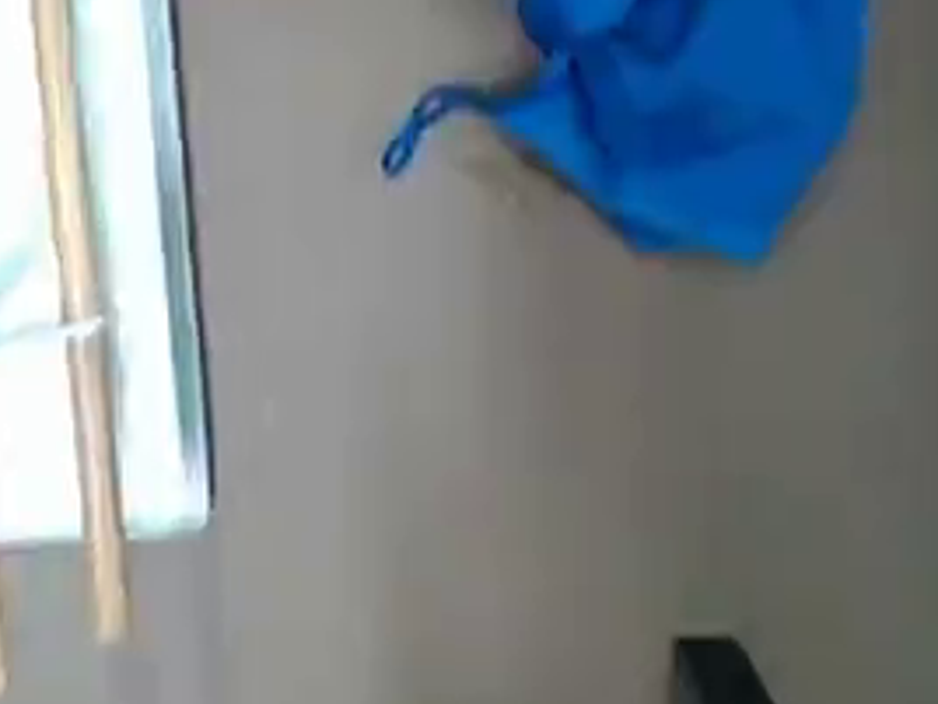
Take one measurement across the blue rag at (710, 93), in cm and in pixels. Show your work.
Physical size: about 13.8 cm
Edge pixels: (520, 6), (832, 149)
Size in pixels = sqrt((832 - 520)^2 + (149 - 6)^2) = 343 px
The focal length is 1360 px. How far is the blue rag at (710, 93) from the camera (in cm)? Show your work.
Distance from the camera = focal length * physical size / size in pixels = 1360 * 13.8 / 343 = 54.7 cm
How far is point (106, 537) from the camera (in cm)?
55.0
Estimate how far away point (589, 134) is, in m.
0.535
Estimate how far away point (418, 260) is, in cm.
56.3
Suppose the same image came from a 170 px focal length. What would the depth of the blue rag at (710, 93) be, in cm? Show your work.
Distance from the camera = focal length * physical size / size in pixels = 170 * 13.8 / 343 = 6.8 cm
